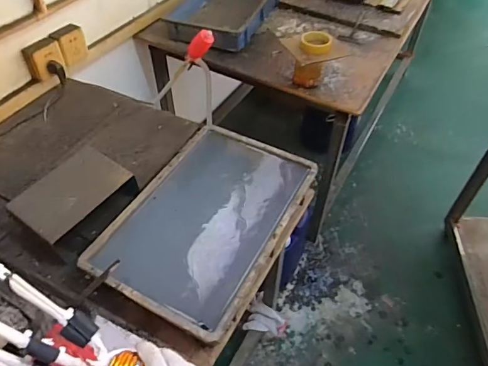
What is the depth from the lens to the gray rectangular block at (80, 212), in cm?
82.6
